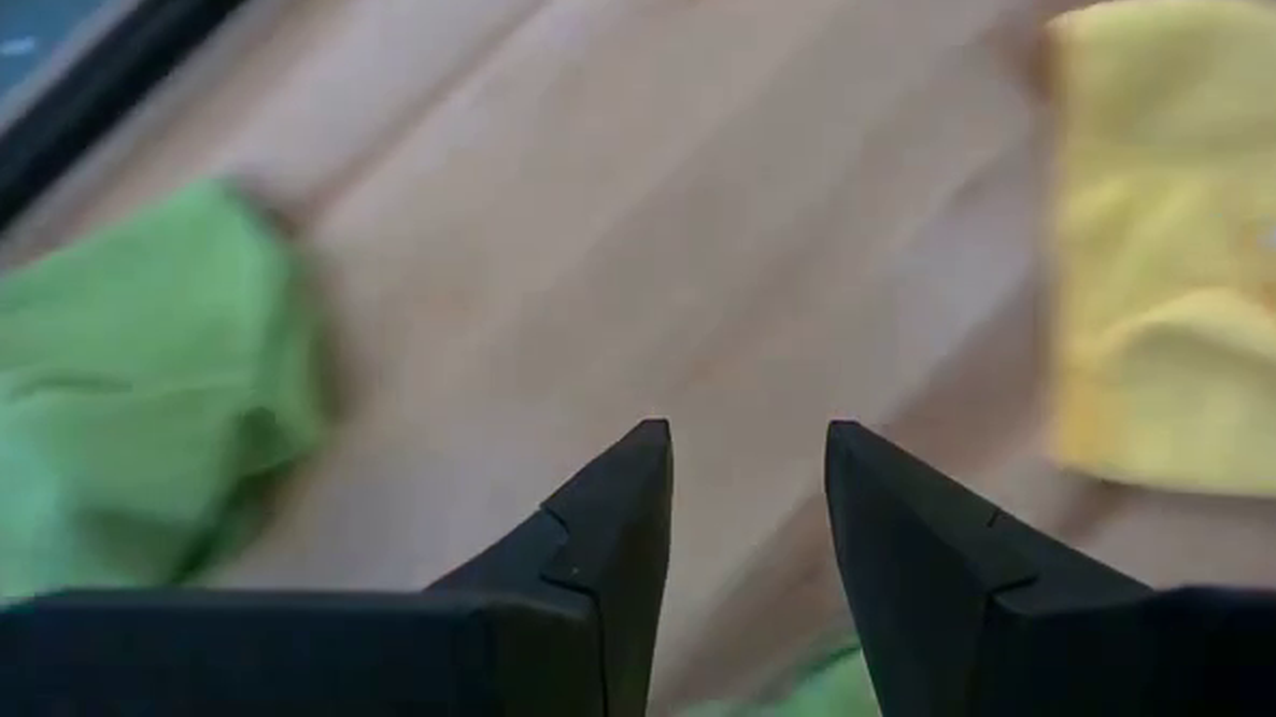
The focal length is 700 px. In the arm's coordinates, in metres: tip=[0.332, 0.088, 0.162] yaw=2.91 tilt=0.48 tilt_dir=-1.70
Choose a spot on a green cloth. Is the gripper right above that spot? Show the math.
Green cloth: at (160, 382)
Going straight down, the gripper lands at: (744, 439)
Gap right in the picture ~ -0.220 m
Gap up in the picture ~ 0.022 m
Picture right, in the arm's axes = (cos(yaw), sin(yaw)) = (cos(2.91), sin(2.91)) = (-0.973, 0.230)
Picture up, in the arm's axes = (-sin(yaw), cos(yaw)) = (-0.230, -0.973)
Move = gap right * picture right + gap up * picture up = -0.220 * (-0.973, 0.230) + 0.022 * (-0.230, -0.973) = (0.209, -0.072) m
Target = tip + move = (0.332, 0.088) + (0.209, -0.072) = (0.541, 0.016) m
Length of the move = sqrt(0.209**2 + (-0.072)**2) = 0.221 m
Lined up (within 0.02 m)? 0.221 >= 0.02, so no
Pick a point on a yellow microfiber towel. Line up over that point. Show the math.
Yellow microfiber towel: at (1216, 85)
Going straight down, the gripper lands at: (744, 439)
Gap right in the picture ~ 0.181 m
Gap up in the picture ~ 0.132 m
Picture right, in the arm's axes = (cos(yaw), sin(yaw)) = (cos(2.91), sin(2.91)) = (-0.973, 0.230)
Picture up, in the arm's axes = (-sin(yaw), cos(yaw)) = (-0.230, -0.973)
Move = gap right * picture right + gap up * picture up = 0.181 * (-0.973, 0.230) + 0.132 * (-0.230, -0.973) = (-0.206, -0.087) m
Target = tip + move = (0.332, 0.088) + (-0.206, -0.087) = (0.126, 0.001) m
Length of the move = sqrt((-0.206)**2 + (-0.087)**2) = 0.224 m
Lined up already (within 0.02 m)? 0.224 >= 0.02, so no
